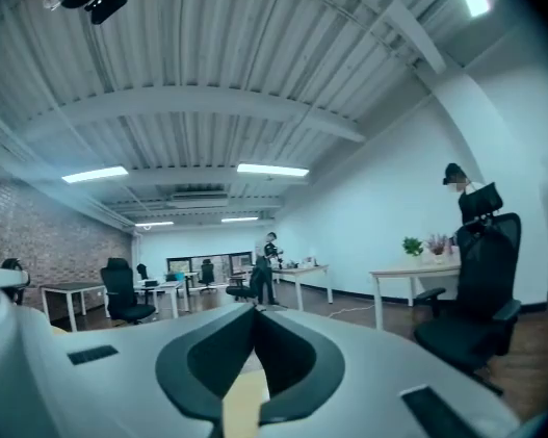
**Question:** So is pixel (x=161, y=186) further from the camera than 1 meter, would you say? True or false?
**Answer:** true

